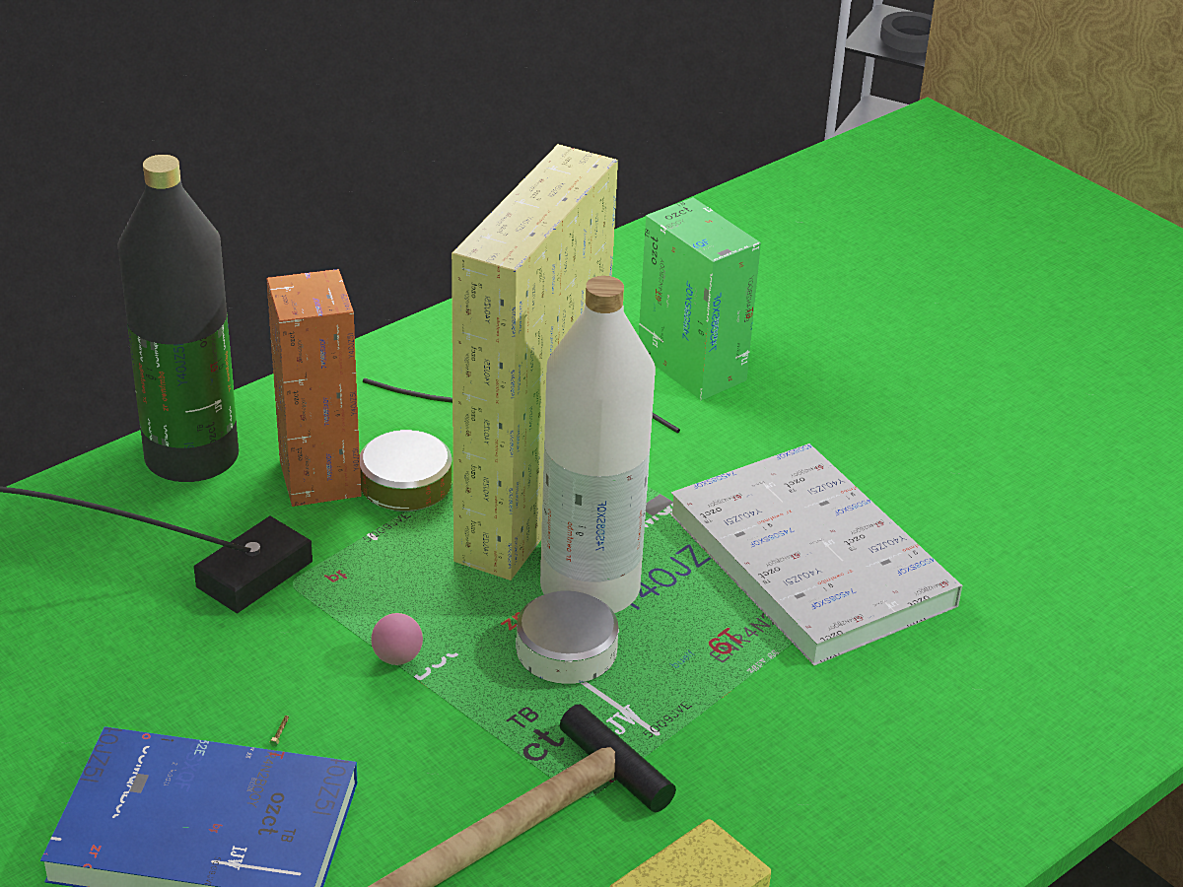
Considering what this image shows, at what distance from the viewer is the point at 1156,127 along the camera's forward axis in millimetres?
2272

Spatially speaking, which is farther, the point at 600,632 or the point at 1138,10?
the point at 1138,10

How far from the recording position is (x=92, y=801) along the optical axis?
1528mm

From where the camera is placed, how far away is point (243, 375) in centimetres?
356.7

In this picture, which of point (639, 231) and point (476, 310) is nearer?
point (476, 310)

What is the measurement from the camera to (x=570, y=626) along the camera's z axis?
1.69 metres

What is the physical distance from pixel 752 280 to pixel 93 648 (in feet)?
2.33

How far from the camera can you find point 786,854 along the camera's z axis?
5.067 feet

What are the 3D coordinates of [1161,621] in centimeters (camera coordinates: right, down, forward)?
(49.8, 15.5, 177.0)

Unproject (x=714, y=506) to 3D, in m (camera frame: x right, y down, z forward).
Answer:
(0.111, 0.057, 1.831)

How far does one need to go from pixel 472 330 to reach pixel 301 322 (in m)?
0.18

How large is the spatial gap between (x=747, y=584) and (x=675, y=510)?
0.12 metres

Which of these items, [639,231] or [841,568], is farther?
[639,231]

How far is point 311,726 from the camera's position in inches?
64.25

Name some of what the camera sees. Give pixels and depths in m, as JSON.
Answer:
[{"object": "book", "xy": [199, 815], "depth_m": 1.521}, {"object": "box", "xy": [698, 297], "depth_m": 1.941}]

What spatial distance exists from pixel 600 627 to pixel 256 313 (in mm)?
2164

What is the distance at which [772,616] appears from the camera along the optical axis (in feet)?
5.74

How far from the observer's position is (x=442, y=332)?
207.9cm
